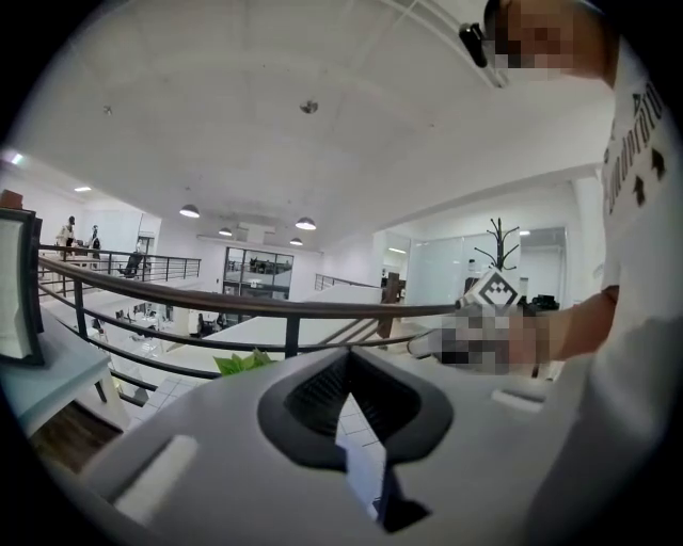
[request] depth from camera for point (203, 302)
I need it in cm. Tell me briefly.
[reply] Point (203, 302) has a depth from the camera of 52.7 centimeters.
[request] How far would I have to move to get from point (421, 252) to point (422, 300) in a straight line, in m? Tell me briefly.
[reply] Point (422, 300) lies at a distance from point (421, 252) of about 1.348 meters.
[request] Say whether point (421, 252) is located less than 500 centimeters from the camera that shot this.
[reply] Yes.
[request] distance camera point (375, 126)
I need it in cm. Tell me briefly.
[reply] The estimated depth of point (375, 126) from the camera is 210.0 centimeters.
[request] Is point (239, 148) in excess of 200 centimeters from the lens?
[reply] Yes.
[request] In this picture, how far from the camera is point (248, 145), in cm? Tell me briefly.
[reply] Point (248, 145) appears at a camera distance of 247.5 centimeters.
